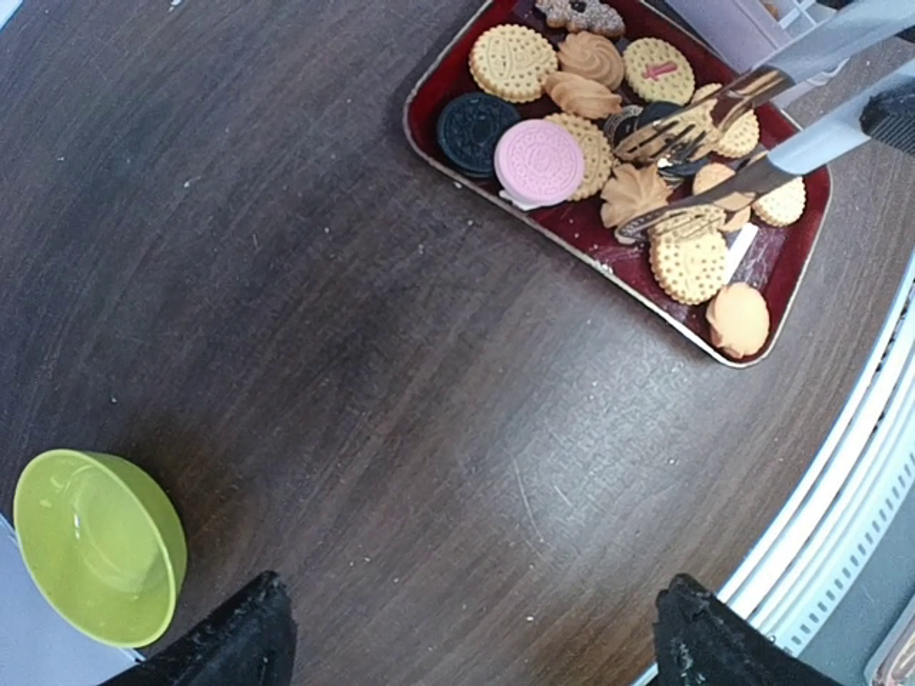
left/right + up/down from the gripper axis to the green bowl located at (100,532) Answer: Shift 8.7 inches left and 3.8 inches down.
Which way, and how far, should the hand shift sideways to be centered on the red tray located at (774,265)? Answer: That's 7.3 inches right.
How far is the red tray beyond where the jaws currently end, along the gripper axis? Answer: 7.6 inches forward.
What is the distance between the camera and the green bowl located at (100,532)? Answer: That's 8.5 inches.
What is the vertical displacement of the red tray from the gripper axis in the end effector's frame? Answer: Go 1.4 inches up.
